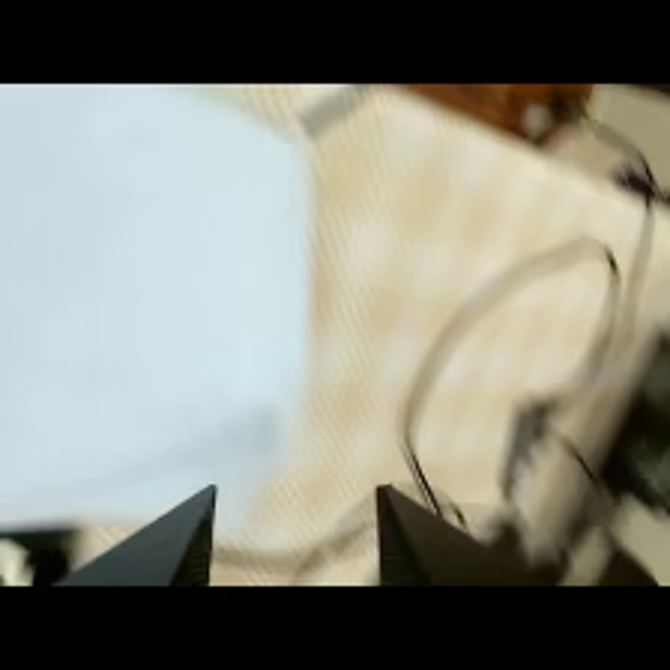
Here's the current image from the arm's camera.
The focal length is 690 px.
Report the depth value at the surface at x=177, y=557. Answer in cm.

14.8 centimeters

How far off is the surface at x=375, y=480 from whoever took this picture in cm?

58.3 centimeters

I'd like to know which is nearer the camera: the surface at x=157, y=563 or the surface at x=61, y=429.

the surface at x=157, y=563

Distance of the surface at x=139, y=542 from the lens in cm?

15.0 centimeters

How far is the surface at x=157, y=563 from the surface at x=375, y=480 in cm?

45.7 centimeters

